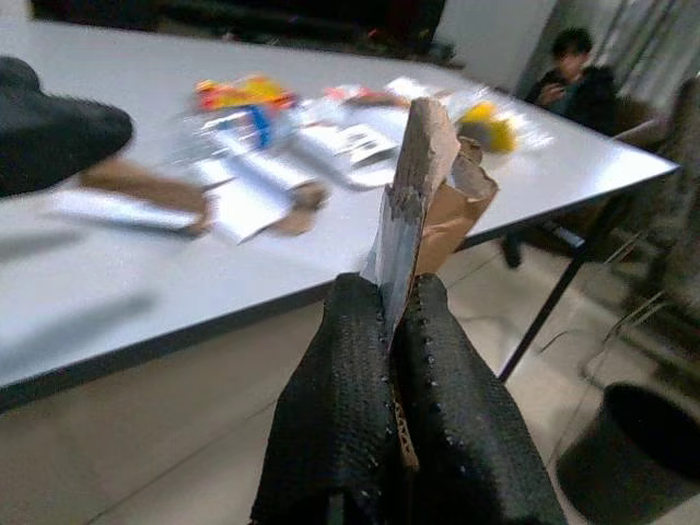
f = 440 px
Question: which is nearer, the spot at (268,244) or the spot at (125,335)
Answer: the spot at (125,335)

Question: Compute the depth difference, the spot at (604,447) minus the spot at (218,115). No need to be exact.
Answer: ~507 mm

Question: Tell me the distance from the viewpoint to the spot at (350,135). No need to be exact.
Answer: ~462 mm

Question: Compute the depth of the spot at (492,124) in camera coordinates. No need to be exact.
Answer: ~601 mm

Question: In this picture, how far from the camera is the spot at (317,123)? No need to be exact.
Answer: ~470 mm

